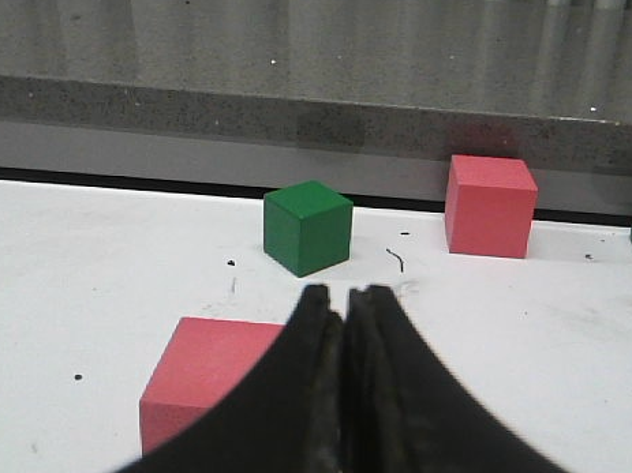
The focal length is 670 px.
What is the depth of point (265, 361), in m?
0.092
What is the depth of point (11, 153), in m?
0.594
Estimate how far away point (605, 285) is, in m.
0.496
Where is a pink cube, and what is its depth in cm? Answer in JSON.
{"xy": [197, 379], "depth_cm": 29.0}
